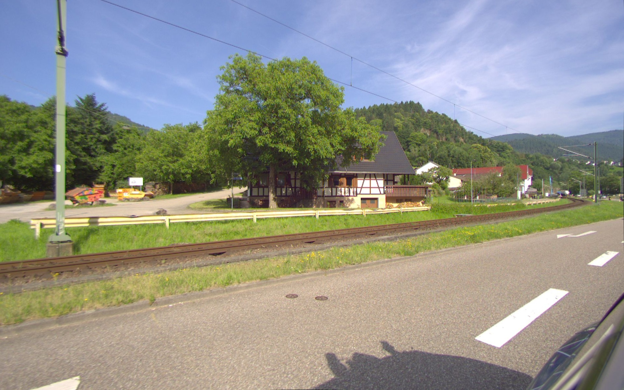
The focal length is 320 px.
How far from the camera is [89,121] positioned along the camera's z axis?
6378 centimetres

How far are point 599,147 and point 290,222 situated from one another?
4147 cm

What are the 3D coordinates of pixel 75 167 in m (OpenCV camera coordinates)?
(-41.47, -4.08, 57.55)

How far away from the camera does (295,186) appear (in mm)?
34172

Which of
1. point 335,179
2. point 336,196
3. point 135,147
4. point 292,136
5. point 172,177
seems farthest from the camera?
point 135,147

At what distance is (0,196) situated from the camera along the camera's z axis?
135 ft

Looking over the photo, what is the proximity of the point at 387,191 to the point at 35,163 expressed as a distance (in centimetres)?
4867

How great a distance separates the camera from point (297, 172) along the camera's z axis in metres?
29.2

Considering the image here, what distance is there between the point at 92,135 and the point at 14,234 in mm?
64020

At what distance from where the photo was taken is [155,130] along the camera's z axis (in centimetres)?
5062

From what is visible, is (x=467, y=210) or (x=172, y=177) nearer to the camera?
(x=467, y=210)

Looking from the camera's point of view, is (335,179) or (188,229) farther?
(335,179)

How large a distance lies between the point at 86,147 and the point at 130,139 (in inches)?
310

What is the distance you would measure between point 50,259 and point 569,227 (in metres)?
20.5

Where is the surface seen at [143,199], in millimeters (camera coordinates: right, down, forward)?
(-21647, 1027, 42569)

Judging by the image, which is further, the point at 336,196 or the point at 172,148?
the point at 172,148

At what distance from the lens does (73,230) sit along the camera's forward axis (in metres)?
11.4

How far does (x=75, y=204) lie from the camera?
105ft

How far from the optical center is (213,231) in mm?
13405

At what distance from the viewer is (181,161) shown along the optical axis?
152 ft

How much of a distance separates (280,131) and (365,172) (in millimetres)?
16061

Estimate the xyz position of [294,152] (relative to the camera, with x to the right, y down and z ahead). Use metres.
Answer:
(-1.03, -2.84, 24.41)

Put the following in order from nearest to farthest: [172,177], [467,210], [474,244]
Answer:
[474,244] → [467,210] → [172,177]
